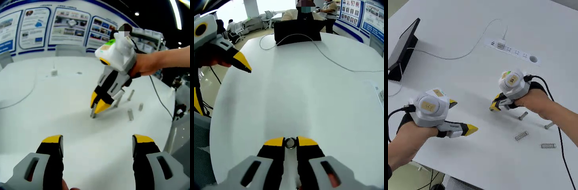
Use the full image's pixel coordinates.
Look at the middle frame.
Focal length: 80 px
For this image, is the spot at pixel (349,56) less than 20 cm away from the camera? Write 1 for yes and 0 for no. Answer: 0
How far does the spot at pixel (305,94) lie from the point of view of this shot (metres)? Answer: About 0.190 m.
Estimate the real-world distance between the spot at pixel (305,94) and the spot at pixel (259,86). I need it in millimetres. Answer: About 122 mm.
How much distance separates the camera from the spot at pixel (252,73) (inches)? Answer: About 9.5 in.
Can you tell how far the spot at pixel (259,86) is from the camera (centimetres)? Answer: About 21.3 cm.
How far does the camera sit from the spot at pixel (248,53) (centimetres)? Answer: About 32.2 cm.
